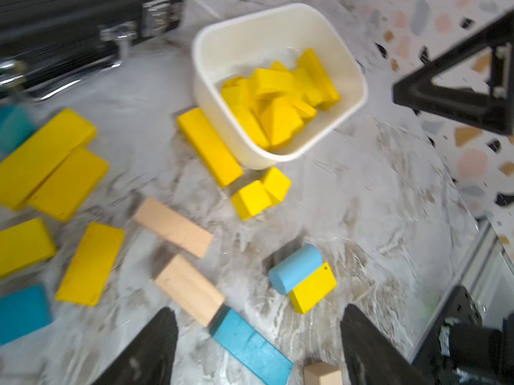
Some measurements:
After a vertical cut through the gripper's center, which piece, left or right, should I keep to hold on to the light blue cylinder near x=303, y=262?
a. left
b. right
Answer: b
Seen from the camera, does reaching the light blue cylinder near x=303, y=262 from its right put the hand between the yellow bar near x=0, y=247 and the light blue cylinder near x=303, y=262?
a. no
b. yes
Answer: a
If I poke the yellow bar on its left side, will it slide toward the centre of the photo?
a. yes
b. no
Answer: a
